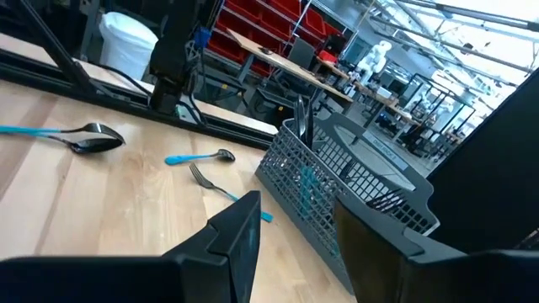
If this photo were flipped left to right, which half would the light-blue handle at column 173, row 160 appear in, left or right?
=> right
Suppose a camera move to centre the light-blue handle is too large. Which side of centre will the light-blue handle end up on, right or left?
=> right
